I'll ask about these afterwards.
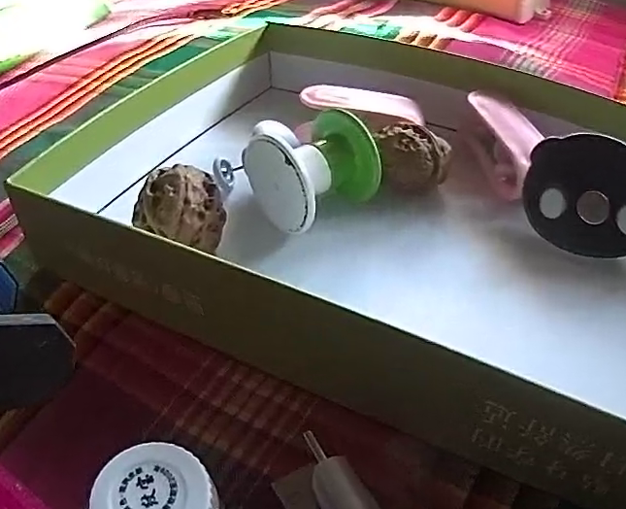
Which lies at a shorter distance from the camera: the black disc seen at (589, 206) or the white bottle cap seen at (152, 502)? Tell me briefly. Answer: It's the white bottle cap.
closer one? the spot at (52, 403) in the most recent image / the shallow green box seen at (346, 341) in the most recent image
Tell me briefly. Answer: The shallow green box seen at (346, 341) in the most recent image is closest.
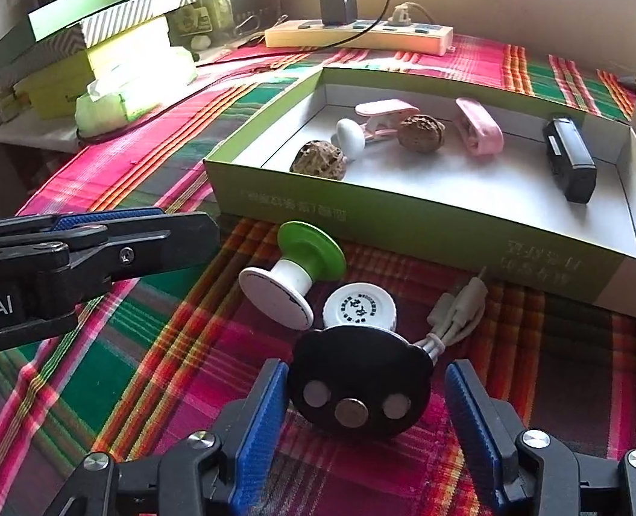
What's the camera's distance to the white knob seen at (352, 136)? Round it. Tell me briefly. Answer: It's 21 cm away.
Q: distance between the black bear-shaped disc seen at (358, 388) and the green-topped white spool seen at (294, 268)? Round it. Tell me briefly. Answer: About 5 cm apart.
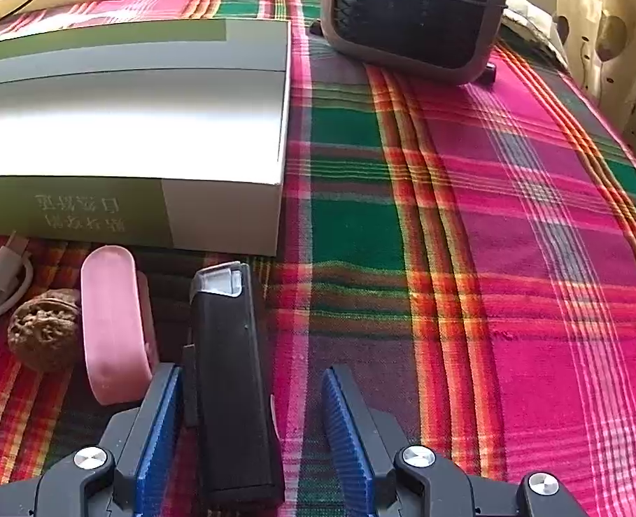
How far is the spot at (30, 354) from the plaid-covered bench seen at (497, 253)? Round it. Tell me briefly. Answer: Just about 18 cm.
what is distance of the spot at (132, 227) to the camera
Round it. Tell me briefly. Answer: Roughly 14 cm from the viewpoint.
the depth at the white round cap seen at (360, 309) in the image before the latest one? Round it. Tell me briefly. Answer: The depth is 13 cm.
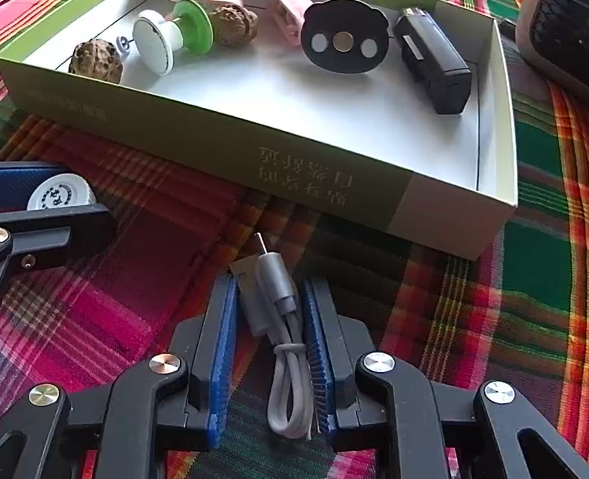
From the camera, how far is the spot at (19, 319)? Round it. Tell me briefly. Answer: 12 cm.
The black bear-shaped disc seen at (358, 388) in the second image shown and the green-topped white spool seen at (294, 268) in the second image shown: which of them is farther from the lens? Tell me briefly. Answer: Probably the green-topped white spool.
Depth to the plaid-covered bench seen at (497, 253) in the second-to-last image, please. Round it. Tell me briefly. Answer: Depth: 18 cm.
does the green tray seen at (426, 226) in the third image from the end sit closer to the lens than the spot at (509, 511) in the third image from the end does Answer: no
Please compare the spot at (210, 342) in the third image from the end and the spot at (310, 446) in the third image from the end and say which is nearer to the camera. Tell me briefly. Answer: I'd say the spot at (310, 446) in the third image from the end.
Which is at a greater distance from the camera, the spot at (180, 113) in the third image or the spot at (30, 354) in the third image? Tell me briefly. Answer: The spot at (180, 113) in the third image is farther.
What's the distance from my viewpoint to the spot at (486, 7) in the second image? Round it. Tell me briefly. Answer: Close to 45 cm.
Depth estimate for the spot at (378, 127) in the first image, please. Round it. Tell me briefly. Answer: Depth: 22 cm.
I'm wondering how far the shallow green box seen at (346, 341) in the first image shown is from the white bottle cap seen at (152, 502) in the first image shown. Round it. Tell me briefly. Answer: I'd say 5 cm.
